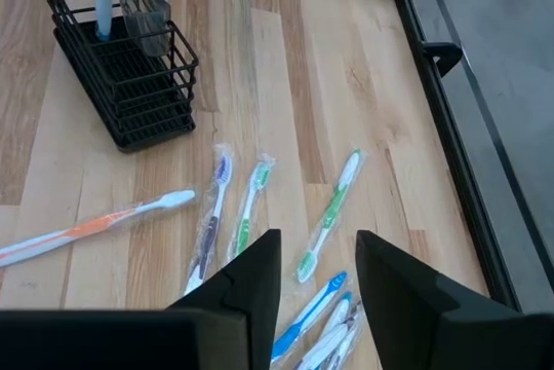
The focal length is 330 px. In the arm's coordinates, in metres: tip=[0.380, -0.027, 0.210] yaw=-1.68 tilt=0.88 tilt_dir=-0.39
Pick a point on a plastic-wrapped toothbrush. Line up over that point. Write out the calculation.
Plastic-wrapped toothbrush: pixel (309, 262)
Spot straight below the gripper: (220, 312)
Error right in the picture: about 0.083 m
Error up in the picture: about 0.050 m
Picture right, in the arm's axes = (cos(yaw), sin(yaw)) = (cos(-1.68), sin(-1.68)) = (-0.109, -0.994)
Picture up, in the arm's axes = (-sin(yaw), cos(yaw)) = (0.994, -0.109)
Move = error right * picture right + error up * picture up = 0.083 * (-0.109, -0.994) + 0.050 * (0.994, -0.109) = (0.041, -0.088) m
New position = tip + move = (0.380, -0.027) + (0.041, -0.088) = (0.421, -0.115) m
Length of the move = sqrt(0.041^2 + (-0.088)^2) = 0.097 m
Lined up to begin with (within 0.02 m)? 0.097 >= 0.02, so no
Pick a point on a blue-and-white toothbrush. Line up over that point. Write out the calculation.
Blue-and-white toothbrush: pixel (224, 169)
Spot straight below the gripper: (220, 312)
Error right in the picture: about -0.012 m
Error up in the picture: about 0.136 m
Picture right, in the arm's axes = (cos(yaw), sin(yaw)) = (cos(-1.68), sin(-1.68)) = (-0.109, -0.994)
Picture up, in the arm's axes = (-sin(yaw), cos(yaw)) = (0.994, -0.109)
Move = error right * picture right + error up * picture up = -0.012 * (-0.109, -0.994) + 0.136 * (0.994, -0.109) = (0.136, -0.003) m
New position = tip + move = (0.380, -0.027) + (0.136, -0.003) = (0.516, -0.030) m
Length of the move = sqrt(0.136^2 + (-0.003)^2) = 0.136 m
Lined up to begin with (within 0.02 m)? 0.136 >= 0.02, so no
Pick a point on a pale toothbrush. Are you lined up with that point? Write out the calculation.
Pale toothbrush: pixel (322, 299)
Spot straight below the gripper: (220, 312)
Error right in the picture: about 0.097 m
Error up in the picture: about 0.016 m
Picture right, in the arm's axes = (cos(yaw), sin(yaw)) = (cos(-1.68), sin(-1.68)) = (-0.109, -0.994)
Picture up, in the arm's axes = (-sin(yaw), cos(yaw)) = (0.994, -0.109)
Move = error right * picture right + error up * picture up = 0.097 * (-0.109, -0.994) + 0.016 * (0.994, -0.109) = (0.005, -0.098) m
New position = tip + move = (0.380, -0.027) + (0.005, -0.098) = (0.385, -0.125) m
Length of the move = sqrt(0.005^2 + (-0.098)^2) = 0.098 m
Lined up (within 0.02 m)? 0.098 >= 0.02, so no
